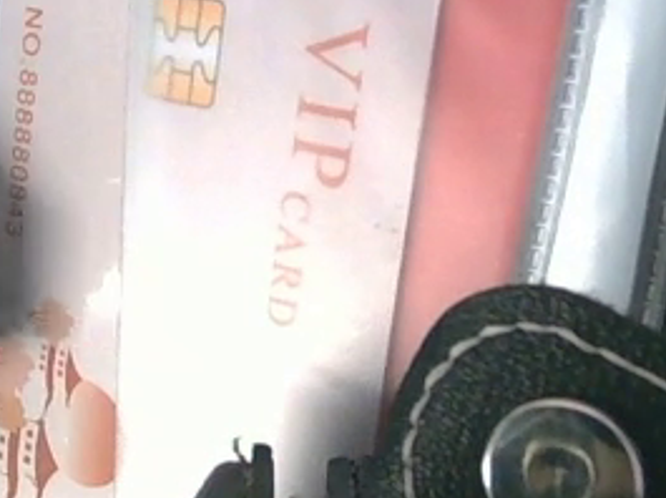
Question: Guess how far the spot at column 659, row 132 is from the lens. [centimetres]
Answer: 7.8 cm.

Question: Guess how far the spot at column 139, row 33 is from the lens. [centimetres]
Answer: 10.1 cm.

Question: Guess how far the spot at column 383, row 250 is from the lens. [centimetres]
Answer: 9.1 cm.

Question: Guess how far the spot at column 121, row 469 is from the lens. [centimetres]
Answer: 11.0 cm.

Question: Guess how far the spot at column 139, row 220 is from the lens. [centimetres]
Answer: 10.4 cm.

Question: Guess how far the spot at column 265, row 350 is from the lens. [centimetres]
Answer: 9.8 cm.

